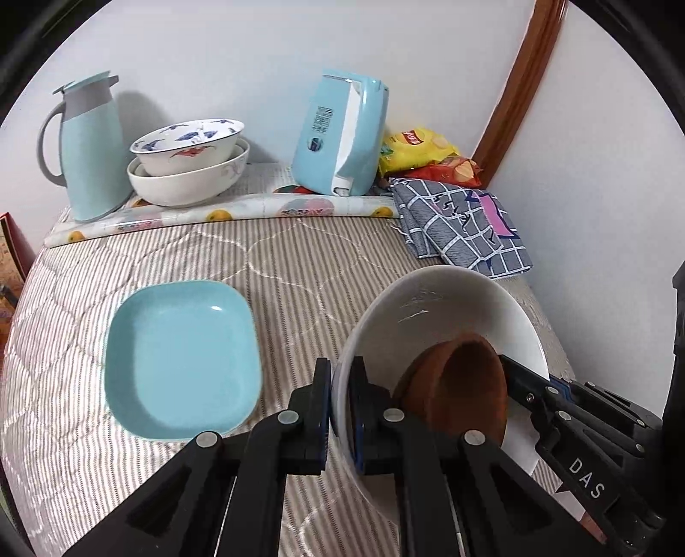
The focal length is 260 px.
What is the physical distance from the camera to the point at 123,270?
0.820ft

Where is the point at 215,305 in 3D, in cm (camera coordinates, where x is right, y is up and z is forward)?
(-11.8, -0.7, 23.4)

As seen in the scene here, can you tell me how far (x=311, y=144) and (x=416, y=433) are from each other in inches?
15.72

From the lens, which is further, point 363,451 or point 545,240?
point 545,240

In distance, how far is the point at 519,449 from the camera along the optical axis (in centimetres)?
10.0

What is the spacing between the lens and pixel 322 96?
0.307m

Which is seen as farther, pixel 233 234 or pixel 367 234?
pixel 367 234

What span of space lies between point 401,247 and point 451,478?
1.161 feet

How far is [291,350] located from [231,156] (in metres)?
0.303

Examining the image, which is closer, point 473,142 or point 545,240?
point 545,240

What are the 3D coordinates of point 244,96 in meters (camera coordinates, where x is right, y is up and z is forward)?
(-0.167, 0.358, 0.344)

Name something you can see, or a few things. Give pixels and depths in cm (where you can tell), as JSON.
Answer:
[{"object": "checked cloth", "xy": [463, 223], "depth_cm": 39.9}, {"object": "kettle", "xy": [343, 133], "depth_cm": 32.4}, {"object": "white wall", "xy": [240, 52]}, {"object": "blue dish", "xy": [180, 360], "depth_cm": 20.3}, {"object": "flask", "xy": [85, 146]}, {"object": "white bowl", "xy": [445, 309], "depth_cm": 13.5}]

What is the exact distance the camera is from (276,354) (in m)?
0.245

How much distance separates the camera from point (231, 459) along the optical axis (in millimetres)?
63

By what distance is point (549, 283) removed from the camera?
18.68 inches

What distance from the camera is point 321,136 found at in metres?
0.337

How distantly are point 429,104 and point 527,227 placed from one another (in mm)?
375

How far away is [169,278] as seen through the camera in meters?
0.263
